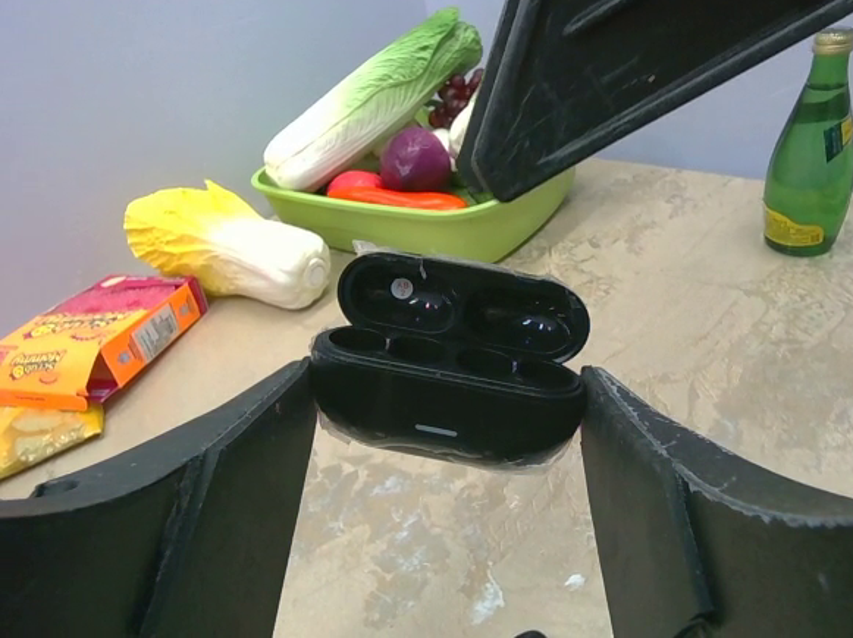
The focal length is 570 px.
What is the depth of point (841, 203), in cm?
48.3
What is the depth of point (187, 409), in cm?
46.0
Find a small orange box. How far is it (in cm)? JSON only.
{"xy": [77, 352], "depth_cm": 45.6}
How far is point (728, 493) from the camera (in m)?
0.07
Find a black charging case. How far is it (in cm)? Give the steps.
Pixel: (445, 367)
Opposite edges: (318, 336), (581, 382)
Size in the image = √((581 − 318)² + (382 − 336)²) = 267 px
Actual size ≈ 6.3 cm
Distance from the camera = focal length × actual size / size in the image = 570 × 6.3 / 267 = 13.4 cm
